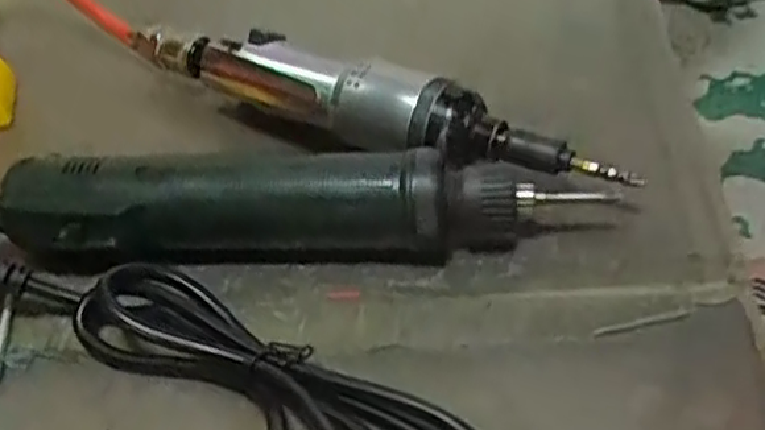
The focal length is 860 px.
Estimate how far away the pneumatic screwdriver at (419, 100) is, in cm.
41.0
